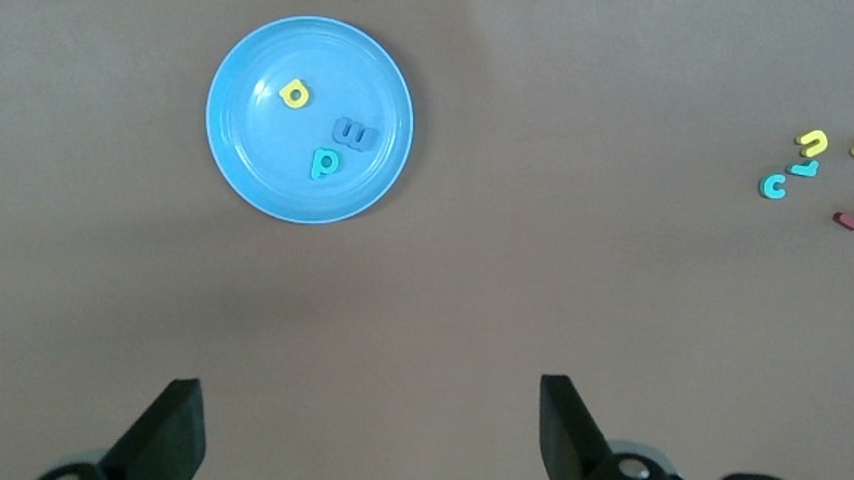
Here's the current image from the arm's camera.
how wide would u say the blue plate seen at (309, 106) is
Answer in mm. 196 millimetres
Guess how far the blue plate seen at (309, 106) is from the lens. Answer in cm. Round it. 56 centimetres
